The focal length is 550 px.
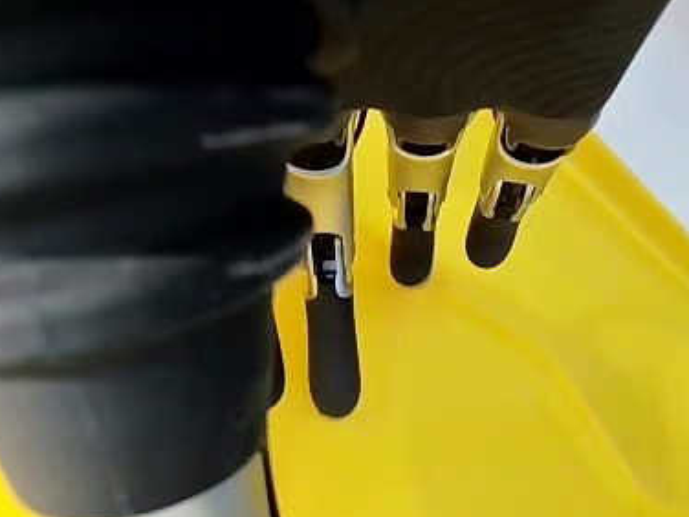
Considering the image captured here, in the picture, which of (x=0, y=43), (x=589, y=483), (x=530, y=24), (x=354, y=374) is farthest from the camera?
(x=589, y=483)

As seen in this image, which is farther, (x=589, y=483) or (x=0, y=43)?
(x=589, y=483)

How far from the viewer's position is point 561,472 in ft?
0.643

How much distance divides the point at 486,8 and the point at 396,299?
12.9cm

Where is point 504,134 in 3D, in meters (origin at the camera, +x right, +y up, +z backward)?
(0.037, 0.028, -0.131)

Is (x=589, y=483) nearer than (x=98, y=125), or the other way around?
(x=98, y=125)

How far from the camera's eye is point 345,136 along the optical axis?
12.1 centimetres

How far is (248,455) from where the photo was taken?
0.198 feet

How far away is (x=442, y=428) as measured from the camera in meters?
0.181

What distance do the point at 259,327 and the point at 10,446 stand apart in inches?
1.03

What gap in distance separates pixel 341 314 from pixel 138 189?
10.5 centimetres

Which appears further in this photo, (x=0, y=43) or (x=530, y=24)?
(x=530, y=24)

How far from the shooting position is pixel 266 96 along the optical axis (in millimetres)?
55

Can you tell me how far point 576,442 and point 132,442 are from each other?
0.197 m

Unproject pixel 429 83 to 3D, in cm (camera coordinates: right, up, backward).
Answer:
(1.3, 2.6, -8.7)

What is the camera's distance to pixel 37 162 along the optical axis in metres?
0.046

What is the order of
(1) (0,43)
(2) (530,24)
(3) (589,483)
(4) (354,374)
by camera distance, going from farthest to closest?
(3) (589,483), (4) (354,374), (2) (530,24), (1) (0,43)

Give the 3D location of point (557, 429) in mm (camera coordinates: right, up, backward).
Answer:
(83, -66, -204)

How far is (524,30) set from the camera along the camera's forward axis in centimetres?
7.9

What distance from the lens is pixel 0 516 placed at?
0.409 ft

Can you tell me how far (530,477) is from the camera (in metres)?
0.190

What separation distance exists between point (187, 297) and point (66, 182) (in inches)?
0.51

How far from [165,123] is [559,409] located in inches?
7.94
